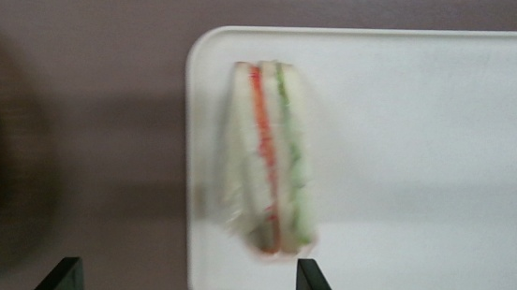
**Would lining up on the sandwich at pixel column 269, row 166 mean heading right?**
yes

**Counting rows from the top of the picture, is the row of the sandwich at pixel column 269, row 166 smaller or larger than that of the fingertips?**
smaller

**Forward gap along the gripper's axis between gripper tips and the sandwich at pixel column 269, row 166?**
~0.088 m

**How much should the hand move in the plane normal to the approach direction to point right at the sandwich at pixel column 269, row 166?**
0.046 m to the right, then 0.025 m up

